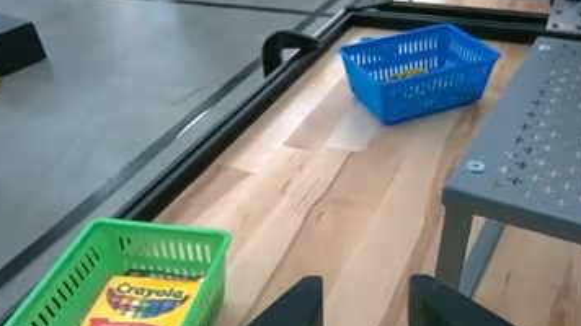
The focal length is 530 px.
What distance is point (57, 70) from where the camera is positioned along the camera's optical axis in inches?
116.88

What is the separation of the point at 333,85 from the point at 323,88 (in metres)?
0.015

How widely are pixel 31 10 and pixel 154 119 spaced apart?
199.8 cm

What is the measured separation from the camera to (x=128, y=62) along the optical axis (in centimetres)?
296.2

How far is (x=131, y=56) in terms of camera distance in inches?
119.70

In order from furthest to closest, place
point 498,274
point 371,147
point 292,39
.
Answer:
point 292,39 → point 371,147 → point 498,274

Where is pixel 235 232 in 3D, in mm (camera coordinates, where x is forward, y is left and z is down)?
(462, 47, 61)

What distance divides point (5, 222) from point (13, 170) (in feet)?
1.132

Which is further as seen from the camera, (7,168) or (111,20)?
(111,20)

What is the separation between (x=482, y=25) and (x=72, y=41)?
3050 mm

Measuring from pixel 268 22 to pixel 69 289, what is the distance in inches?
120.01

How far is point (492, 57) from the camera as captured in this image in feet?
1.875

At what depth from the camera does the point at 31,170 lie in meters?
2.183

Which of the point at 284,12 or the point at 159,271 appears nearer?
the point at 159,271

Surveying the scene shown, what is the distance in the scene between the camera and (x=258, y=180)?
521mm

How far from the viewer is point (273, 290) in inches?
15.80

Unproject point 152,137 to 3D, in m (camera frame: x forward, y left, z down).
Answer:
(2.281, 0.580, -0.103)

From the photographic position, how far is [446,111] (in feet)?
1.940

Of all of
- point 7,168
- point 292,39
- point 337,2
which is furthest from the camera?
point 337,2

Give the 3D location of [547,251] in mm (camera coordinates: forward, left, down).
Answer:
(403, -203, 70)

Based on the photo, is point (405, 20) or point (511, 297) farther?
point (405, 20)

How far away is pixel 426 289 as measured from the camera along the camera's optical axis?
9.5cm

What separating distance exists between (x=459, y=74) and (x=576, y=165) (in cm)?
31.6
